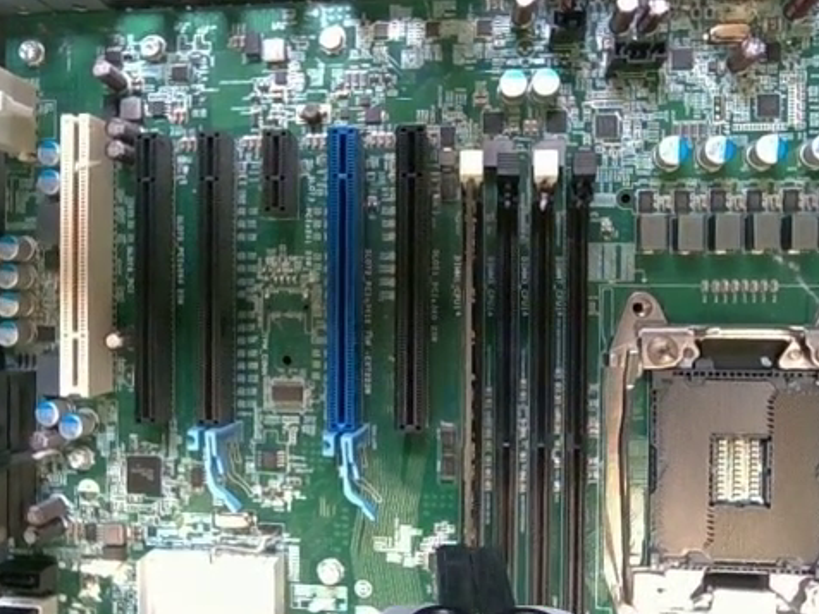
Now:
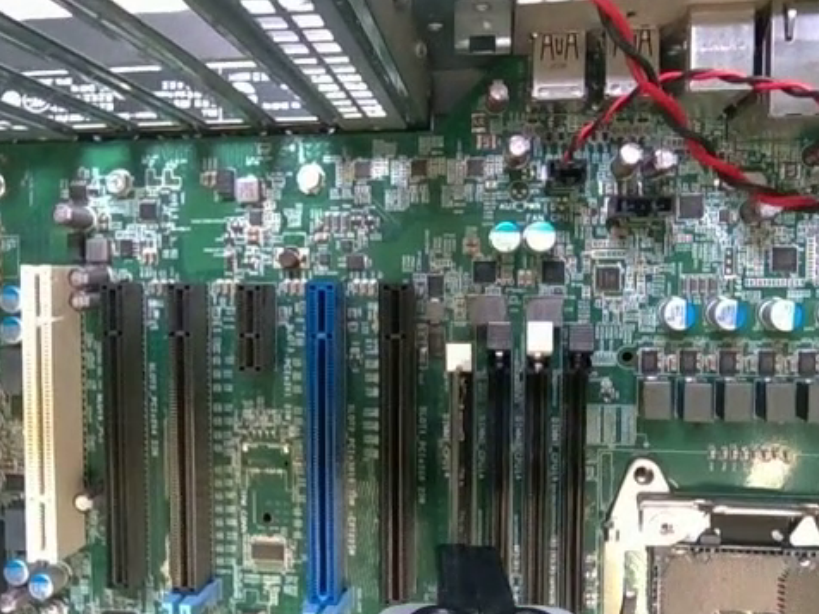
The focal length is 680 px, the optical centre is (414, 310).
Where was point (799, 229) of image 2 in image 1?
[781, 78]
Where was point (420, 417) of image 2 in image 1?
[433, 259]
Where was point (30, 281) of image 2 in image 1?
[69, 129]
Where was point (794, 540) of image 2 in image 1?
[781, 363]
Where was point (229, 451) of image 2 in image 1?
[252, 297]
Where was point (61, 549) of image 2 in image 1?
[91, 386]
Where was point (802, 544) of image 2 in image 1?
[789, 366]
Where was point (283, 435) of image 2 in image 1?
[303, 281]
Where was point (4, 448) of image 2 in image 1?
[36, 300]
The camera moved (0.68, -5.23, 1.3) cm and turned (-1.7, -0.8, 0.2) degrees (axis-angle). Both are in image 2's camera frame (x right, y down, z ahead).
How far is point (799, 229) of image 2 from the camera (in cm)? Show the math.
Match in image 1: (781, 78)
Lens distortion: small
Without the rotation = (781, 78) rotated by (1.7, 0.8, -0.2) degrees = (797, 52)
Disparity in y = 52 - 229 = -177 px
Pixels from centre = 52 - 310 = -258 px
Depth = (focal length * move down - pixels from centre * move ahead) / disparity = (680 * (-5.23) - (-258) * 1.3) / (-177) = (-3556.4 - (-335.4)) / (-177) = -3221 / (-177) = 18.2 cm
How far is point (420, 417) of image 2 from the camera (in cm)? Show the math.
Match in image 1: (433, 259)
Lens distortion: small
Without the rotation = (433, 259) rotated by (1.7, 0.8, -0.2) degrees = (442, 239)
Disparity in y = 239 - 417 = -178 px
Pixels from centre = 239 - 310 = -71 px
Depth = (focal length * move down - pixels from centre * move ahead) / disparity = (680 * (-5.23) - (-71) * 1.3) / (-178) = (-3556.4 - (-92.3)) / (-178) = -3464.1 / (-178) = 19.5 cm
